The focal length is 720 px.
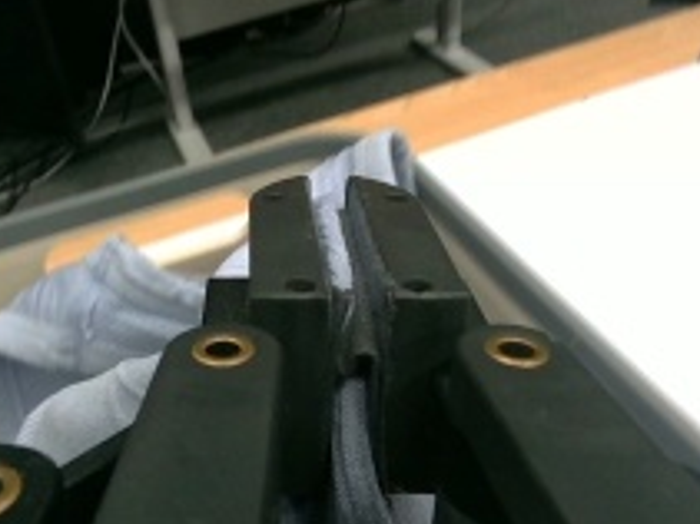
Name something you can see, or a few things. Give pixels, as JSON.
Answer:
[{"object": "cloth", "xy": [77, 343]}]

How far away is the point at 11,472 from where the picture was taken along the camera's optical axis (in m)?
0.060

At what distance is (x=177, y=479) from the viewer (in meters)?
0.058

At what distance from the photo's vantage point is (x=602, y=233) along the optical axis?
370mm

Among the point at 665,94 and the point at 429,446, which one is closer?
the point at 429,446

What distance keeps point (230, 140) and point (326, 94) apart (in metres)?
0.310

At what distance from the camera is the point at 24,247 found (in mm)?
260

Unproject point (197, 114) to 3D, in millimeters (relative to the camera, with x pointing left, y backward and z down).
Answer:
(408, -1886, -392)

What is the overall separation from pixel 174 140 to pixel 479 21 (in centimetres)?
98.8

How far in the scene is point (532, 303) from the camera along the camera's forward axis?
8.47 inches

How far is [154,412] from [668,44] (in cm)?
59.5

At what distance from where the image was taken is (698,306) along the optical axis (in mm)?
329

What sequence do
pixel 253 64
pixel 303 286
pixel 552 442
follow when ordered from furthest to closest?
1. pixel 253 64
2. pixel 303 286
3. pixel 552 442

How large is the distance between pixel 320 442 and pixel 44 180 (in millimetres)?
1785

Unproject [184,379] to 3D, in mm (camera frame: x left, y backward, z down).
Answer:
(17, -70, 12)

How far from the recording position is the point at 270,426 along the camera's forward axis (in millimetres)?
65

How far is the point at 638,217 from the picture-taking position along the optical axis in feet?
1.244
